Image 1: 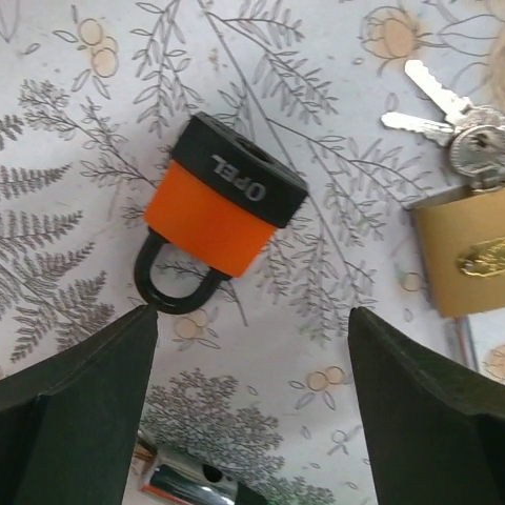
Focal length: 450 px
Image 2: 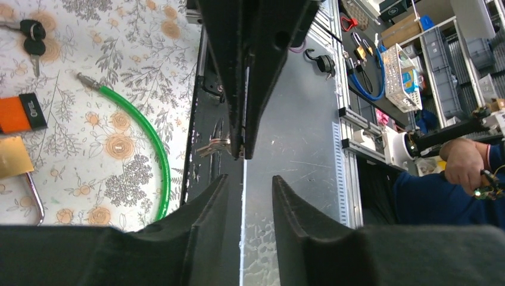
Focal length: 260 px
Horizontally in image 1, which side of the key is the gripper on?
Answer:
left
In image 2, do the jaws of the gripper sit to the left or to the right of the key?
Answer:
right
